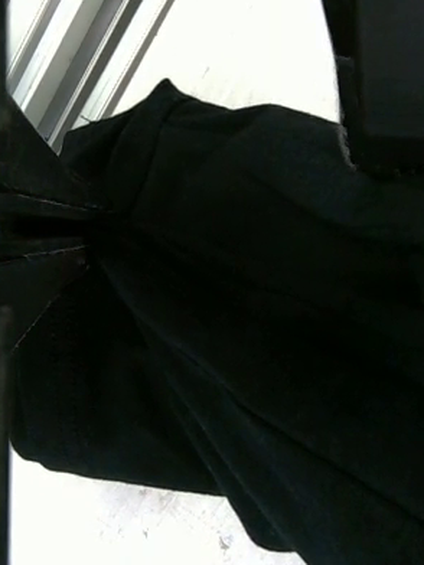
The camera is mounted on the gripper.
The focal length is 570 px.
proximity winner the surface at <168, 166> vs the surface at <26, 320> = The surface at <26, 320>.
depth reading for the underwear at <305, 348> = 12.0 centimeters.
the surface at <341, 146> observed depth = 12.2 centimeters.
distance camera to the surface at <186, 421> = 13.4 centimeters.
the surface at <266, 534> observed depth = 14.0 centimeters.
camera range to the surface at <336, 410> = 11.4 centimeters.
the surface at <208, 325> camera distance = 12.1 centimeters.
